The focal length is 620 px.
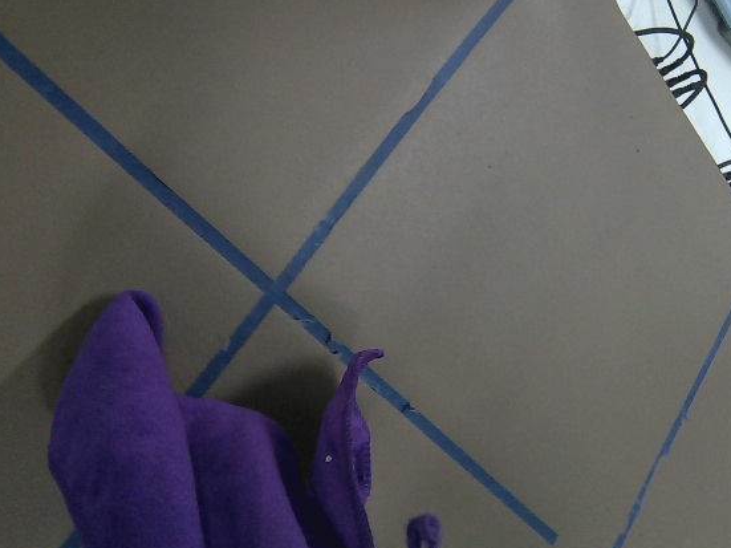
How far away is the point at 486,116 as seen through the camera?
47.3 centimetres

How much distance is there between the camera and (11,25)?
0.32m

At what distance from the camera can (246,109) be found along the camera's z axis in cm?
38.2

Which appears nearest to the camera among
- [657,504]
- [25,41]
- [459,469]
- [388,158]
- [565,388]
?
[25,41]

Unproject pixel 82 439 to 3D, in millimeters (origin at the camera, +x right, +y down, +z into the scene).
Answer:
(-134, 79, 295)

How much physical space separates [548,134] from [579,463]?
0.28m

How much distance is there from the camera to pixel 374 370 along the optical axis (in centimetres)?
42.6

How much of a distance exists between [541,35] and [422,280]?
0.23 meters

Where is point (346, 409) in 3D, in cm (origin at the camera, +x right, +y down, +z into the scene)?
(-1.0, 7.3, 33.4)

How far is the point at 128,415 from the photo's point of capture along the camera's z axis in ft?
0.97

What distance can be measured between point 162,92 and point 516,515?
0.40m

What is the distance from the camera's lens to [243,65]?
381mm

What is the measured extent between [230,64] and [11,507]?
0.898 feet

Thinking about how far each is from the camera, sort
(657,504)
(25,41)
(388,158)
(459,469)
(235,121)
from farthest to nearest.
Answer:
(657,504) > (459,469) > (388,158) > (235,121) > (25,41)

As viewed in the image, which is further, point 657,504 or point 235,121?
point 657,504

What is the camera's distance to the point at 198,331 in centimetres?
36.8

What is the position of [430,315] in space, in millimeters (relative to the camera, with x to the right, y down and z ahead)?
(47, 30, 449)

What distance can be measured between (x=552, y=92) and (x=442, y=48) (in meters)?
0.11

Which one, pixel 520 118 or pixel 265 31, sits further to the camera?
pixel 520 118

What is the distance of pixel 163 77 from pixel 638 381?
1.537 ft

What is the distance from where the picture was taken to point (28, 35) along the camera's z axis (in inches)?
12.82

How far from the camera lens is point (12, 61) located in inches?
12.66

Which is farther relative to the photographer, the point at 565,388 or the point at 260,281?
the point at 565,388
